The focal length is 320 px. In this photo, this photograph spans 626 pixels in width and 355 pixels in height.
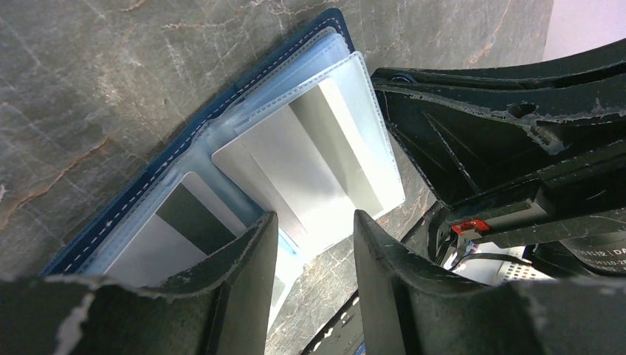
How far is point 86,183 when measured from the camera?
0.313 feet

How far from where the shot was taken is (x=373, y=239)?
0.106 m

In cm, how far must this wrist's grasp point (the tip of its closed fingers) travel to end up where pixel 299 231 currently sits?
1.8

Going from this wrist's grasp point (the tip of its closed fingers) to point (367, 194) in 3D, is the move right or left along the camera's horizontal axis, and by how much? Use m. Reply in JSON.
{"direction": "right", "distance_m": 0.028}

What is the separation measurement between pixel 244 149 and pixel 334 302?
14.2cm

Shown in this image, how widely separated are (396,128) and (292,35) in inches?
2.84

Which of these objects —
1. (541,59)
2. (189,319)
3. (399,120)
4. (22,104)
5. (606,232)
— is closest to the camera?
(189,319)

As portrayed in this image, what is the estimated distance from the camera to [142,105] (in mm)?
101

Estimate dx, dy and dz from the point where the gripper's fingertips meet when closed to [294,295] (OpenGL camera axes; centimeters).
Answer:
(-1.2, -5.0, -3.7)

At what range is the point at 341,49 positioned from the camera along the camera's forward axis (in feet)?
0.464

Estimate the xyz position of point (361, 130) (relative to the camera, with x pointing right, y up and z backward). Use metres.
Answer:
(0.020, 0.023, -0.150)

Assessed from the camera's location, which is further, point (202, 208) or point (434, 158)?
point (434, 158)

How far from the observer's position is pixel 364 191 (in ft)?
0.559

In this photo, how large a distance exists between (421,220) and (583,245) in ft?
0.552

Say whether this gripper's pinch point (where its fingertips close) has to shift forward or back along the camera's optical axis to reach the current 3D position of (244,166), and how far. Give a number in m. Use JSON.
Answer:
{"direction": "back", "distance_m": 0.020}

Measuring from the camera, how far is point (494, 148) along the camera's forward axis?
0.141 metres

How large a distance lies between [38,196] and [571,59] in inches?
7.44

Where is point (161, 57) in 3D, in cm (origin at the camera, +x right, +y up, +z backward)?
(-5.0, 3.9, -10.1)

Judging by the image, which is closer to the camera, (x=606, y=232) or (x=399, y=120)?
(x=606, y=232)

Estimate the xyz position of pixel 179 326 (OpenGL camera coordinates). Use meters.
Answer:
(-0.022, -0.023, -0.049)

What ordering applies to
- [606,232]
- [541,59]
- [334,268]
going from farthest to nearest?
1. [541,59]
2. [334,268]
3. [606,232]

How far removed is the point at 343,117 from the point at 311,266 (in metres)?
0.093

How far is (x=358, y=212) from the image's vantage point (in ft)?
0.463

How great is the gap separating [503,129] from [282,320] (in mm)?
151

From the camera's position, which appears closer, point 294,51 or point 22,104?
point 22,104

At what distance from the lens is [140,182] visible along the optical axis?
0.351ft

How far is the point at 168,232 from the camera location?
118 millimetres
